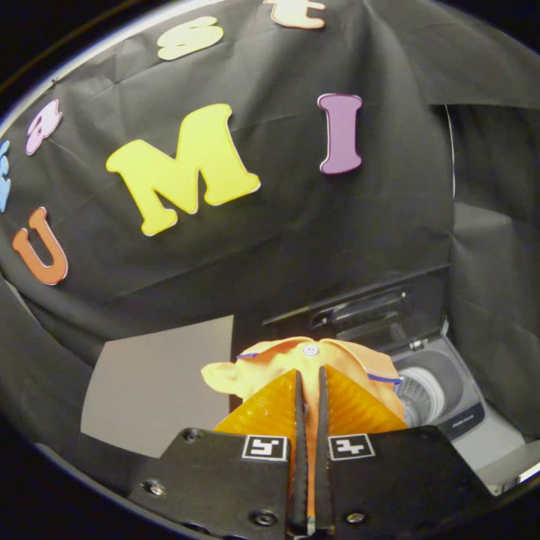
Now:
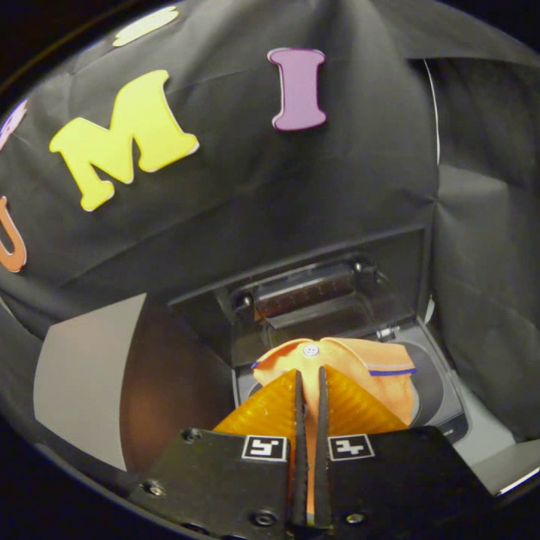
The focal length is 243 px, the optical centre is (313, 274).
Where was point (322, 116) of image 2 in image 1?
[358, 160]
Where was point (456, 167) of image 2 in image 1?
[469, 205]
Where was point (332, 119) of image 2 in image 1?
[366, 162]
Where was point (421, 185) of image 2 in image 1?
[439, 222]
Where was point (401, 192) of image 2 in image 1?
[422, 227]
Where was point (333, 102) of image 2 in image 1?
[367, 146]
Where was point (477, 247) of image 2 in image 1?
[487, 273]
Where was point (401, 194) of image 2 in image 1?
[423, 229]
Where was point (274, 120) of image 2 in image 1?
[321, 165]
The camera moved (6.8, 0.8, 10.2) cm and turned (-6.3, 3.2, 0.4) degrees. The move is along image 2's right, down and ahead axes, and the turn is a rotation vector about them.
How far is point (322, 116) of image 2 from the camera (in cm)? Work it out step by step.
Match in image 1: (358, 160)
Lens distortion: too large to triangulate
Depth ≈ 43.4 cm
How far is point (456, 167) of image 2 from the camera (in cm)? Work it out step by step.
Match in image 1: (469, 205)
Lens distortion: too large to triangulate
Depth ≈ 50.1 cm
